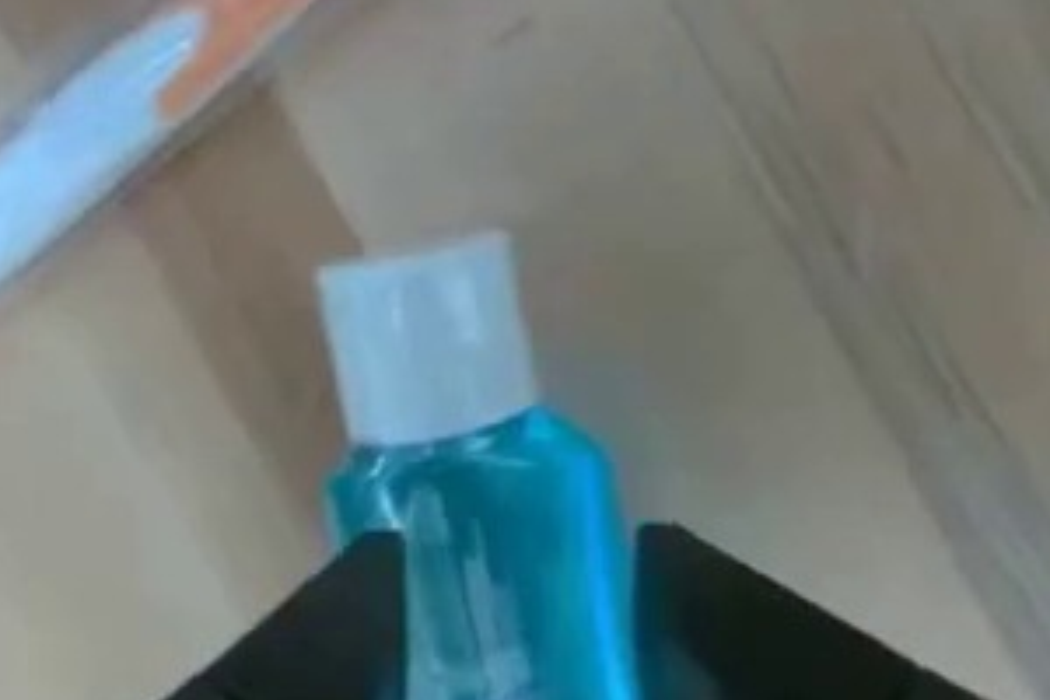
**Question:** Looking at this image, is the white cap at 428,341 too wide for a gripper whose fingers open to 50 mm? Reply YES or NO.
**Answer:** NO

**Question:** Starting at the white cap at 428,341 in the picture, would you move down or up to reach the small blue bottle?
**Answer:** Down

